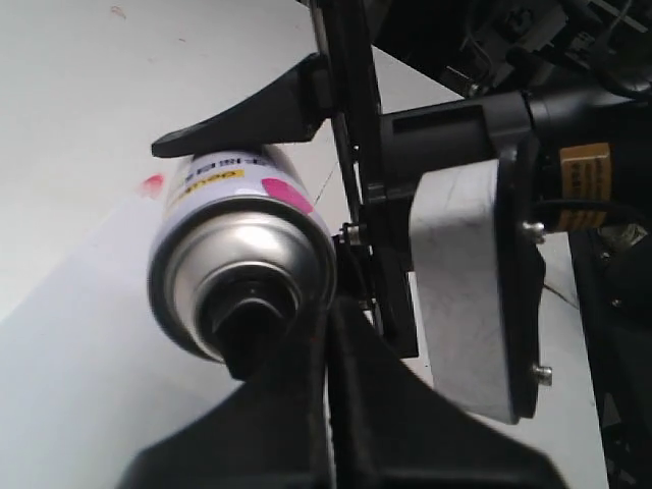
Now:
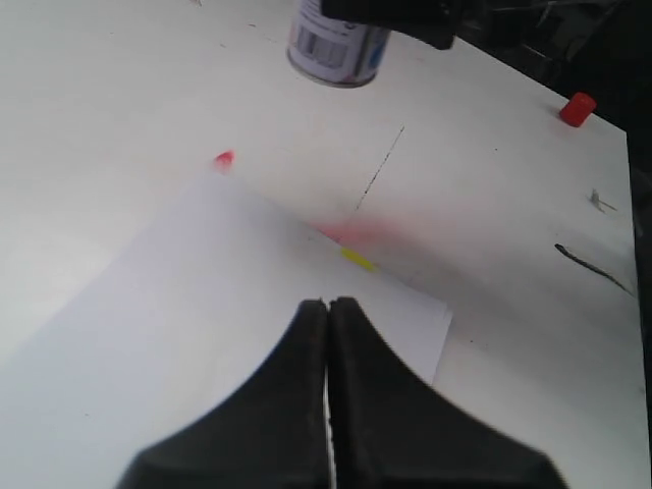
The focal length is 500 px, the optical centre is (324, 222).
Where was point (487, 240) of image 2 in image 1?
hidden
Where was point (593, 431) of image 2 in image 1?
[550, 454]
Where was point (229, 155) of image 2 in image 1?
[159, 178]
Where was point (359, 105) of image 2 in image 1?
hidden
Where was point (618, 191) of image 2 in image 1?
hidden
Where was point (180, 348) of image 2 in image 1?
[103, 404]
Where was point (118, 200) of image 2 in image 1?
[26, 231]
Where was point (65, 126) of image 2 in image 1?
out of view
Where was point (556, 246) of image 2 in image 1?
hidden
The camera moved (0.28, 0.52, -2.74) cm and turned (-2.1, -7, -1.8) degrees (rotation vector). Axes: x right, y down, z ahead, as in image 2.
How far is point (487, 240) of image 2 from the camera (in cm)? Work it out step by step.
Same point in image 1: hidden, so can't triangulate
Estimated depth ~ 48.6 cm
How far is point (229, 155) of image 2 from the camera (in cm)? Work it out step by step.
Same point in image 1: (159, 178)
Lens distortion: small
With the camera's turn undone = (159, 178) rotated by (2.1, 7, 1.8) degrees = (226, 157)
Parallax in x = 226 - 229 = -3 px, too small to triangulate
Estimated depth ~ 43.8 cm
